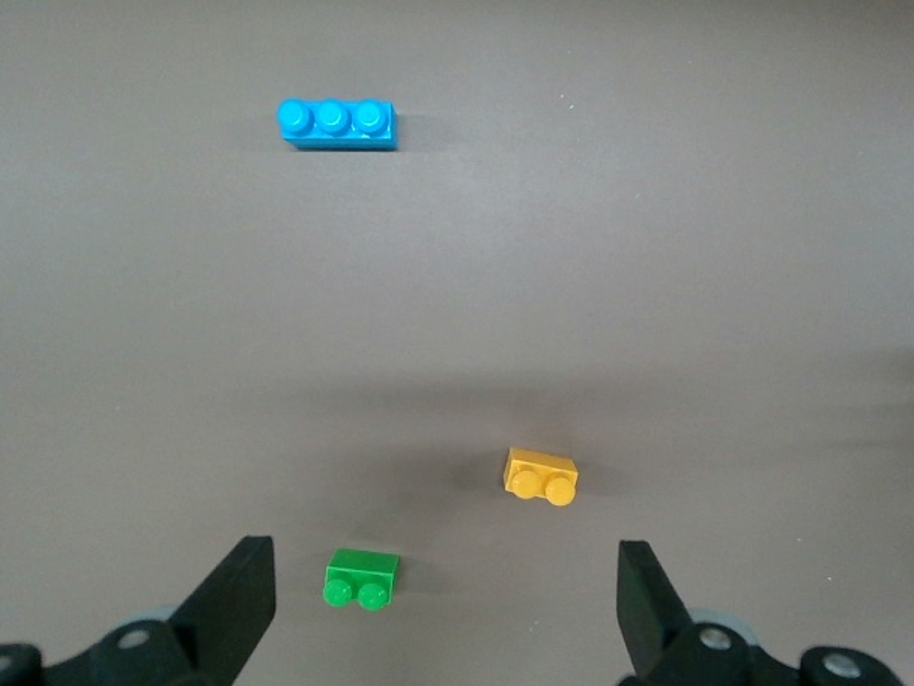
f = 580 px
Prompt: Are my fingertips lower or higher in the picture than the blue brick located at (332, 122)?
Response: lower

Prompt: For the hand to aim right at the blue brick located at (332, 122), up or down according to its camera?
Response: up

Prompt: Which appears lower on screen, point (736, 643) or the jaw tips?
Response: point (736, 643)

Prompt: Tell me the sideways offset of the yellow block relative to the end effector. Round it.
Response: right: 5 cm

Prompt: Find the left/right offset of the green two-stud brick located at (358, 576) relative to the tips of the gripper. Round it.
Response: left: 11 cm

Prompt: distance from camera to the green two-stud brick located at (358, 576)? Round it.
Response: 53 cm

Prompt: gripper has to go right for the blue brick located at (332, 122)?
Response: no

